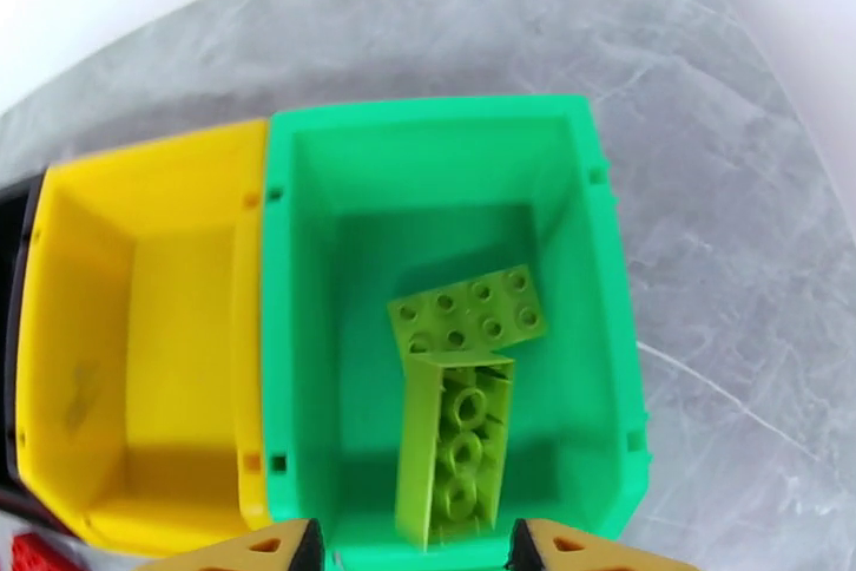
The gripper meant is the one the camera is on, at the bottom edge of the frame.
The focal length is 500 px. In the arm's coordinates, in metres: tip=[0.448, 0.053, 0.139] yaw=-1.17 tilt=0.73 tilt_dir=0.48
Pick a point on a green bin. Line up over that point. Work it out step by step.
Green bin: pixel (305, 287)
Going straight down, the gripper lands at: (437, 475)
Offset right in the picture ≈ -0.044 m
Offset up in the picture ≈ 0.071 m
Picture right, in the arm's axes = (cos(yaw), sin(yaw)) = (cos(-1.17), sin(-1.17)) = (0.390, -0.921)
Picture up, in the arm's axes = (-sin(yaw), cos(yaw)) = (0.921, 0.390)
Move = offset right × picture right + offset up × picture up = -0.044 × (0.390, -0.921) + 0.071 × (0.921, 0.390) = (0.048, 0.068) m
New position = tip + move = (0.448, 0.053) + (0.048, 0.068) = (0.496, 0.121) m
Length of the move = √(0.048² + 0.068²) = 0.083 m
Lined up before moving (within 0.02 m)? 0.083 ≥ 0.02, so no
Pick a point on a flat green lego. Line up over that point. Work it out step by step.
Flat green lego: pixel (471, 309)
Going straight down, the gripper lands at: (437, 475)
Offset right in the picture ≈ 0.016 m
Offset up in the picture ≈ 0.070 m
Picture right, in the arm's axes = (cos(yaw), sin(yaw)) = (cos(-1.17), sin(-1.17)) = (0.390, -0.921)
Picture up, in the arm's axes = (-sin(yaw), cos(yaw)) = (0.921, 0.390)
Move = offset right × picture right + offset up × picture up = 0.016 × (0.390, -0.921) + 0.070 × (0.921, 0.390) = (0.071, 0.013) m
New position = tip + move = (0.448, 0.053) + (0.071, 0.013) = (0.519, 0.066) m
Length of the move = √(0.071² + 0.013²) = 0.072 m
Lined up before moving (within 0.02 m)? 0.072 ≥ 0.02, so no
